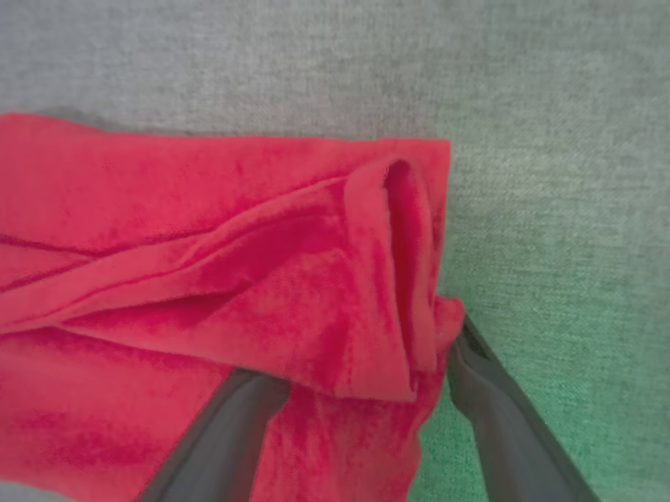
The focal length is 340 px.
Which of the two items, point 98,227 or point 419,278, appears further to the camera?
point 98,227

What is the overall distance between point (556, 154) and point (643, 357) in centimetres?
5.6

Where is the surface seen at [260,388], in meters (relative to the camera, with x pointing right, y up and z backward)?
(-0.016, -0.030, -0.077)

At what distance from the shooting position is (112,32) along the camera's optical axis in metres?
0.105

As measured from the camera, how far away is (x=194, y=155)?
0.091 meters

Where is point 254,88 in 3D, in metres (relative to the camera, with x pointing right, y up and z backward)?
(-0.022, 0.044, -0.095)

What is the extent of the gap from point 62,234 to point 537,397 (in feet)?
0.449

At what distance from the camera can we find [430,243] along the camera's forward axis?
78 millimetres

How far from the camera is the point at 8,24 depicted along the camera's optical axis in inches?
4.55

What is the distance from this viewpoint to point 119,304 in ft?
0.309

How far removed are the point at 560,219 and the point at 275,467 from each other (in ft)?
0.330

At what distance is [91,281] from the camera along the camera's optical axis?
95mm

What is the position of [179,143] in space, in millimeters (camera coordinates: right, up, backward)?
(-40, 28, -92)

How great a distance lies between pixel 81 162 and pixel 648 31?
0.480 feet

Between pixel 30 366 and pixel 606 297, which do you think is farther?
pixel 30 366

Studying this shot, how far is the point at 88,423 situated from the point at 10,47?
123 mm

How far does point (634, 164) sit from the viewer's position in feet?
0.248

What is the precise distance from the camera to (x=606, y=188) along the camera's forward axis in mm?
77

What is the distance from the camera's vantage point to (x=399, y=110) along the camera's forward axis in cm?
8.7

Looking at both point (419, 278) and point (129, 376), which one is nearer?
point (419, 278)
